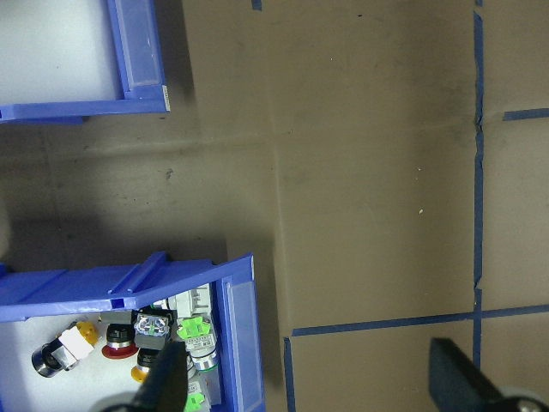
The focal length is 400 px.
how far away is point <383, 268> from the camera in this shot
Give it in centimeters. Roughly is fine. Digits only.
48
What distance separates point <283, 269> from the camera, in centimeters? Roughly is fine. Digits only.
47
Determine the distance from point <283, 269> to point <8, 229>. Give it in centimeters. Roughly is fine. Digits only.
32
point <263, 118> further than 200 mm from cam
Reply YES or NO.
YES.
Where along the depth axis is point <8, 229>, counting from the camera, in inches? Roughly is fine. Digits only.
18
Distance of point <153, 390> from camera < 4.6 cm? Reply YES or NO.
NO.
